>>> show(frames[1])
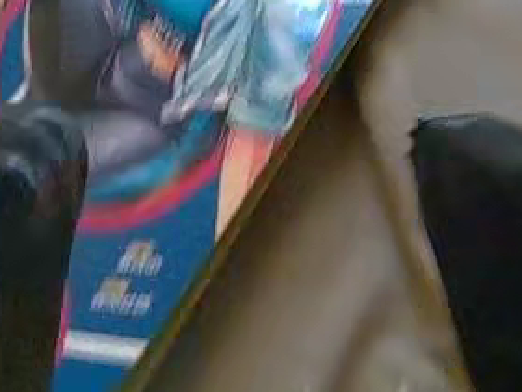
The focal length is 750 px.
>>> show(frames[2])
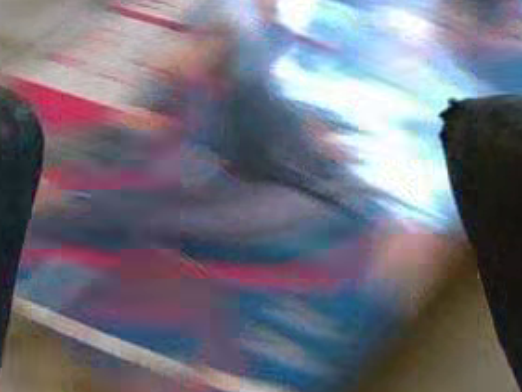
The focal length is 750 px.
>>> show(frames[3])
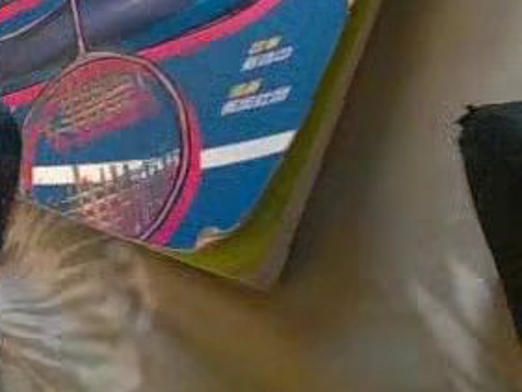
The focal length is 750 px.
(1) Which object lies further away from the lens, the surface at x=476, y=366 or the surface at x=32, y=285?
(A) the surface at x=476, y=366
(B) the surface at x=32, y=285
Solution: B
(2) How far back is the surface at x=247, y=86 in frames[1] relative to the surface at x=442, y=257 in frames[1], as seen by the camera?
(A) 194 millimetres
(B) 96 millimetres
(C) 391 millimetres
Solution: B
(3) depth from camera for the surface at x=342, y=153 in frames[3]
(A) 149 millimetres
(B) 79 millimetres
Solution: A
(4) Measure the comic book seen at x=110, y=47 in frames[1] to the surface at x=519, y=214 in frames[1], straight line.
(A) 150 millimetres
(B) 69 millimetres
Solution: A
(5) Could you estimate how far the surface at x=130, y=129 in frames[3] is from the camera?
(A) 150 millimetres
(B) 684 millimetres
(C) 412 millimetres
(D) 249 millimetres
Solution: A
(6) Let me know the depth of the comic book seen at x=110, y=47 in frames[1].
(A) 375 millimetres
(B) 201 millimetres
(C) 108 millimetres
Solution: B
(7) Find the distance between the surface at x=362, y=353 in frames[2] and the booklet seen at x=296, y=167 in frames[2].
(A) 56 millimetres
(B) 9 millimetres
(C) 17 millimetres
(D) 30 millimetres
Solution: A
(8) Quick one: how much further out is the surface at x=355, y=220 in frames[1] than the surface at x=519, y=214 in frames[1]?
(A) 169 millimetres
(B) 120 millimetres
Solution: B
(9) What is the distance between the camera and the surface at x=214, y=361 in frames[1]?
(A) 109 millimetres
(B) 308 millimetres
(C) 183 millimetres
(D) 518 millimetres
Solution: C
